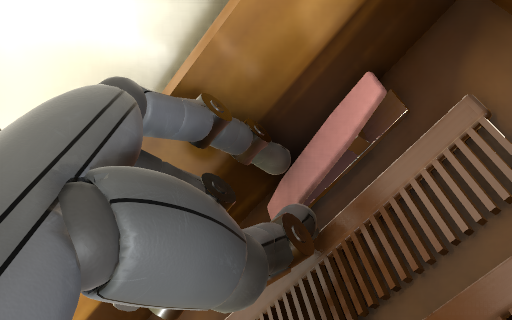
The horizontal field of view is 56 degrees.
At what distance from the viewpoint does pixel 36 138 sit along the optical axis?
8.4 centimetres

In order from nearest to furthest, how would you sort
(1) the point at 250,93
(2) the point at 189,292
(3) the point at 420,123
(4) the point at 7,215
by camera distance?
(4) the point at 7,215, (2) the point at 189,292, (3) the point at 420,123, (1) the point at 250,93

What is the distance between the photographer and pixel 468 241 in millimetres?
120

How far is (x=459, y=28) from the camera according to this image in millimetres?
150

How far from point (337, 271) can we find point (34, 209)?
3.99 inches

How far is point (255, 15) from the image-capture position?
15.6cm

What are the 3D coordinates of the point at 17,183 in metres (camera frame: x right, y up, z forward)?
(-0.036, -0.004, 0.073)

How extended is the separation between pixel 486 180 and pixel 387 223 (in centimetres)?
2.9

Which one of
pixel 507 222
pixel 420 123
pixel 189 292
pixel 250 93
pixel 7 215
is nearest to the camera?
pixel 7 215

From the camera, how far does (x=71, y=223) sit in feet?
0.248

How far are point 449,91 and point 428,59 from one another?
0.056ft

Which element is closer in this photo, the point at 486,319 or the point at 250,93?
the point at 486,319

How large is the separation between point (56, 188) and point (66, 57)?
132mm

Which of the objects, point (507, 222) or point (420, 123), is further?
point (420, 123)

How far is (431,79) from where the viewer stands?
15.1 centimetres

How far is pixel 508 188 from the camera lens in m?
0.118

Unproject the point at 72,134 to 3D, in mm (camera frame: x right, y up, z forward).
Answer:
(-34, 5, 88)

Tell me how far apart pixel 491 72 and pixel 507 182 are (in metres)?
0.035

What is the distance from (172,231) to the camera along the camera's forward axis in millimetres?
84

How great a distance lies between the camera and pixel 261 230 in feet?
0.396

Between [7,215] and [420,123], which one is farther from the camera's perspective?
[420,123]

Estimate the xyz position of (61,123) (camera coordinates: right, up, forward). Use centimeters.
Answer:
(-3.7, 0.7, 9.0)
